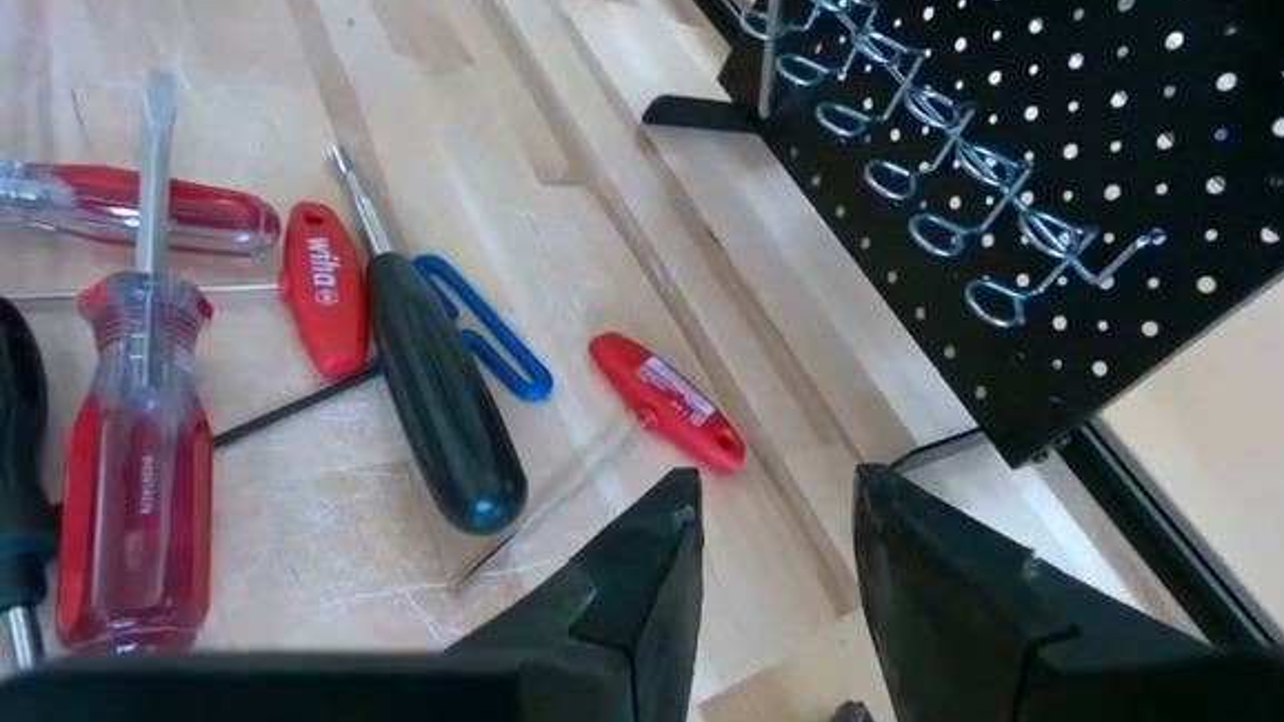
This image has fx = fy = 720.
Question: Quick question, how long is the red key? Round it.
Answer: 8 centimeters

